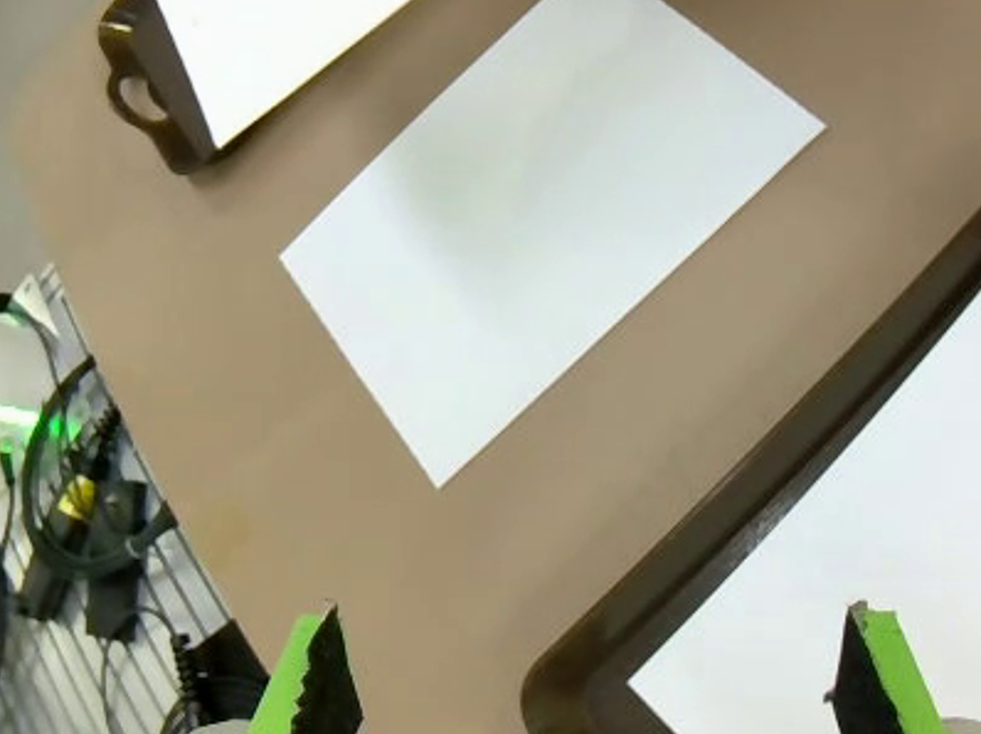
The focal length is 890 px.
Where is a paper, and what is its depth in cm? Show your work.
Position in the image: (600, 144)
Edge pixels: (356, 369), (709, 39)
Size in pixels = sqrt((709 - 356)^2 + (369 - 39)^2) = 483 px
Physical size ≈ 29.2 cm
Distance = focal length * physical size / size in pixels = 890 * 29.2 / 483 = 53.8 cm
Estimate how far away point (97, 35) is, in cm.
73.9
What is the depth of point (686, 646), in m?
0.417
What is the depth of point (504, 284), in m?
0.509
